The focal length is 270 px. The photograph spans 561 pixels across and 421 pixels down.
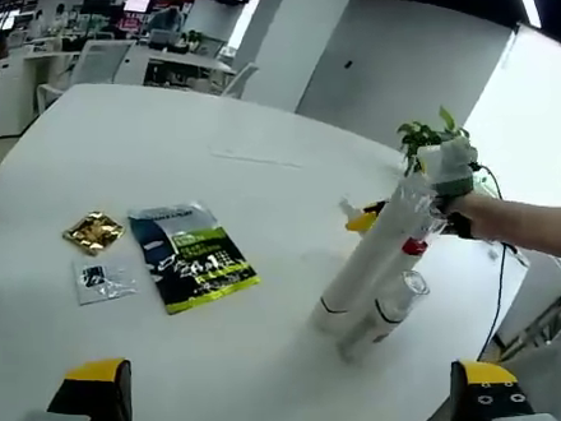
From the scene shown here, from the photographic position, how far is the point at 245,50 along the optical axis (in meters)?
2.781

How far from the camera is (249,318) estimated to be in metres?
0.263

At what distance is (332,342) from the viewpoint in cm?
27.0

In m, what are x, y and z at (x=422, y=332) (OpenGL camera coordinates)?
(0.212, -0.176, -0.331)

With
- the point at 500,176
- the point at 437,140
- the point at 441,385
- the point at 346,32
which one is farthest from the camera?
the point at 346,32

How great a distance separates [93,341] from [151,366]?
0.194 feet

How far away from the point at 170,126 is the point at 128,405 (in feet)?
2.095

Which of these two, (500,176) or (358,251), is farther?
(500,176)

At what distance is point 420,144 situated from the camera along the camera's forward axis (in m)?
0.994

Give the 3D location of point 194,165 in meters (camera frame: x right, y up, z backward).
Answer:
(-0.162, 0.088, -0.488)

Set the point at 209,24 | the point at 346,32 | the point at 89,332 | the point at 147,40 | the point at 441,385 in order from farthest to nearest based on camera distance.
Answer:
1. the point at 209,24
2. the point at 346,32
3. the point at 147,40
4. the point at 441,385
5. the point at 89,332

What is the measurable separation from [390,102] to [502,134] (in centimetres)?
136.3

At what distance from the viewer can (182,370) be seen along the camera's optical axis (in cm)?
19.0

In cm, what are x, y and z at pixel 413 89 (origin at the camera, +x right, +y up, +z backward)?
(145.3, 139.5, -254.7)

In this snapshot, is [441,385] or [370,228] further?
[441,385]

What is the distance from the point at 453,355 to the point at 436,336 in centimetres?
4.4

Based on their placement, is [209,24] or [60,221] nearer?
[60,221]

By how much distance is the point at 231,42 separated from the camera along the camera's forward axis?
5.466 m

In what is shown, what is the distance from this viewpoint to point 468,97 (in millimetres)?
2038

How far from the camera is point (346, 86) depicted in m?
3.327

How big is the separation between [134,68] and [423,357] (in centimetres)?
246.6

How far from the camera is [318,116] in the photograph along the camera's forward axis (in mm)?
3762

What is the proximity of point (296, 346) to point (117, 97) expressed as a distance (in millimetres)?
859
